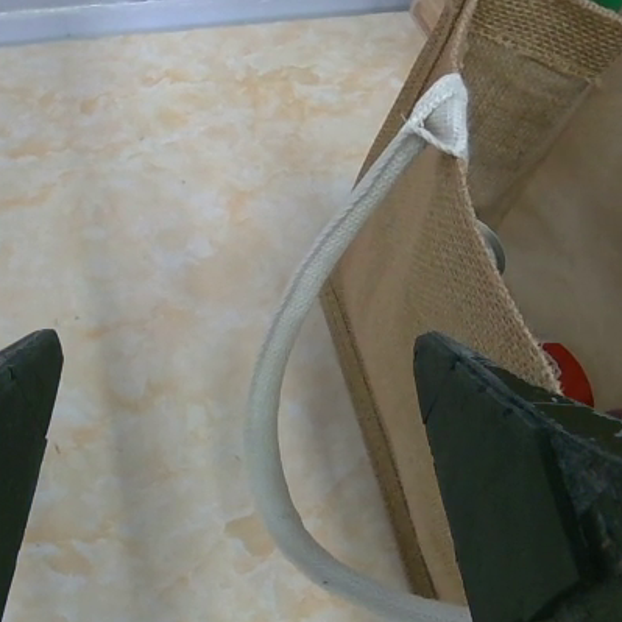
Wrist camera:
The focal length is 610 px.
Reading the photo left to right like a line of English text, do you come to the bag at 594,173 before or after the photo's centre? after
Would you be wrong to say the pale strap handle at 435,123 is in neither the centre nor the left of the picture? no
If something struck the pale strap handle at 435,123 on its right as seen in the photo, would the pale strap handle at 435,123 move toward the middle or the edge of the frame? the middle
